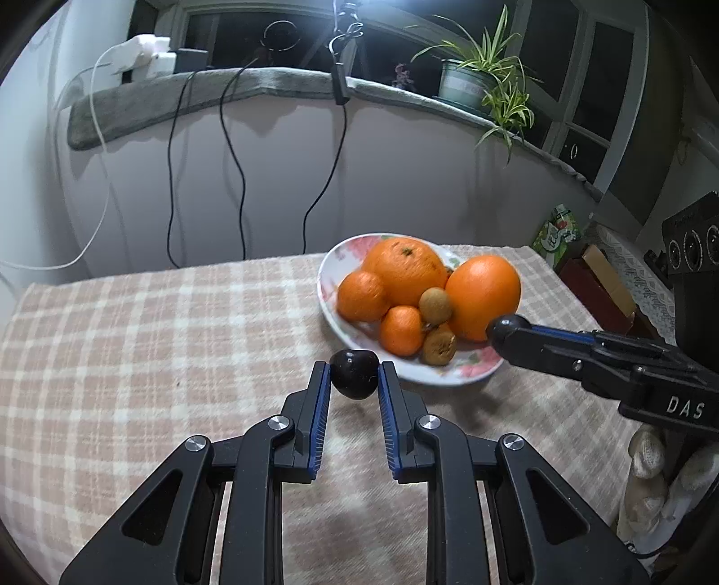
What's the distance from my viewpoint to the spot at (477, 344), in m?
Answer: Approx. 0.218 m
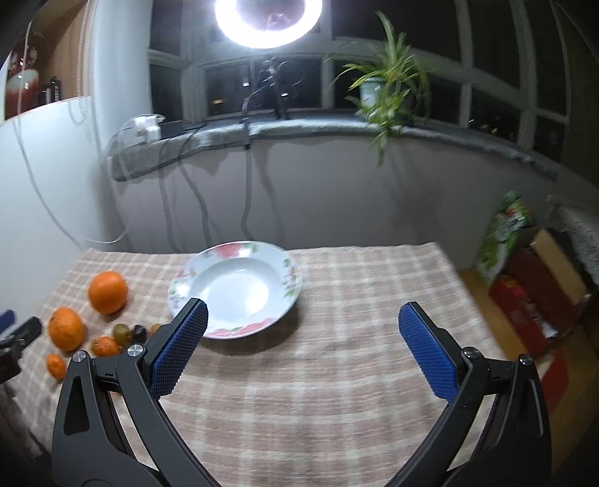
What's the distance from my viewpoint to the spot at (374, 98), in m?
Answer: Approx. 0.455 m
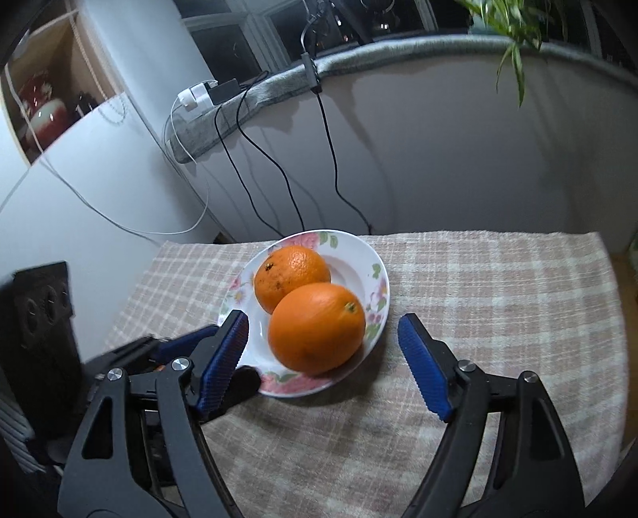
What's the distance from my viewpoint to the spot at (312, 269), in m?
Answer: Approx. 0.211 m
